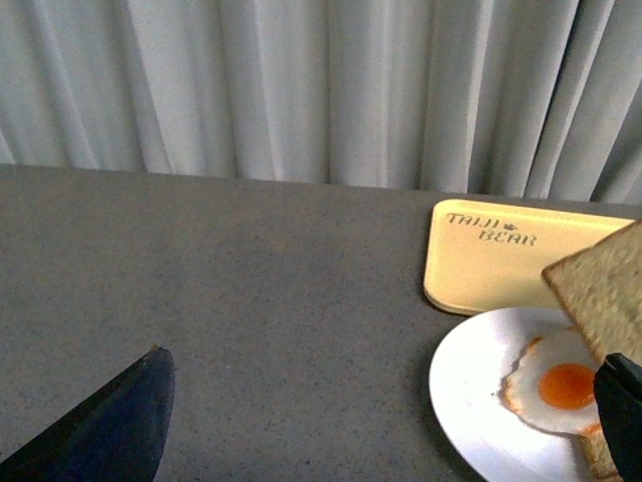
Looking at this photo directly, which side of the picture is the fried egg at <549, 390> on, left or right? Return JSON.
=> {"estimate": "right"}
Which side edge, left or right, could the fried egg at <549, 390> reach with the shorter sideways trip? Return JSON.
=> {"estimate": "right"}
